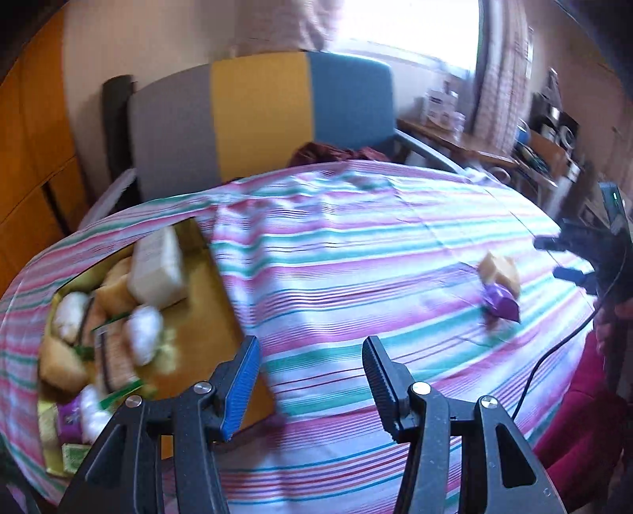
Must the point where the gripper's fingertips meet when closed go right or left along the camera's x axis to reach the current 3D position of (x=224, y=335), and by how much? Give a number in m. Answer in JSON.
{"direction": "left", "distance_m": 0.090}

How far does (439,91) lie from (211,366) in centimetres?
140.7

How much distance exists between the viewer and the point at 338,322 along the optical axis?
24.7 centimetres

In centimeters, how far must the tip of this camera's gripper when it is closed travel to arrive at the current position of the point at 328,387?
9.2

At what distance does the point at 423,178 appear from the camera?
0.513 meters

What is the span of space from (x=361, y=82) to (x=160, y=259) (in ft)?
3.257

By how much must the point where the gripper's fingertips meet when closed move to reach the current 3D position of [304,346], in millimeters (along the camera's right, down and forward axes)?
(-6, 32, 92)

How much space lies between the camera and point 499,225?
40.4cm

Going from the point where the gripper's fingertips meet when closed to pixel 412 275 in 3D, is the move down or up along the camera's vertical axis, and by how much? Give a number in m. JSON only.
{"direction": "up", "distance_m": 0.034}

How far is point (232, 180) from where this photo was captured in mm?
874

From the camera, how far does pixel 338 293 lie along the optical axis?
0.274 meters

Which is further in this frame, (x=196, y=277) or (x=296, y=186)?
(x=296, y=186)

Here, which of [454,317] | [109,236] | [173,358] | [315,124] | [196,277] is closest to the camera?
[173,358]

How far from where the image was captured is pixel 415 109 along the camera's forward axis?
107.5 cm

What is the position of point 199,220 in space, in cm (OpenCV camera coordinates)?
(-19.2, -9.4, 38.0)

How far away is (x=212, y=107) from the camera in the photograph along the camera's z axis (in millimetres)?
692

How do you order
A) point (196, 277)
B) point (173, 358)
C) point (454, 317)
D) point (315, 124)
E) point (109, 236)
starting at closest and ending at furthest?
1. point (173, 358)
2. point (454, 317)
3. point (196, 277)
4. point (109, 236)
5. point (315, 124)

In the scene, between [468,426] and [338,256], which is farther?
[338,256]

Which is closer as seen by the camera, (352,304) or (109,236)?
(352,304)

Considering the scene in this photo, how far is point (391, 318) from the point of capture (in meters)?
0.252

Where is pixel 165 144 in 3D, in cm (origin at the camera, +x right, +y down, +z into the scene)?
(-57.0, -51.2, 72.6)

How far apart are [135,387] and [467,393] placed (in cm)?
32.2

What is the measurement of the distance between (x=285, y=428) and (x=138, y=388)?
147mm

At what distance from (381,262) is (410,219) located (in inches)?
5.42

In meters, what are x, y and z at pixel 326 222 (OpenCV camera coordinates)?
(0.023, -0.082, 0.364)

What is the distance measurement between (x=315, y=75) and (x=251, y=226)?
775 millimetres

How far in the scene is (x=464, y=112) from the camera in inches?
41.97
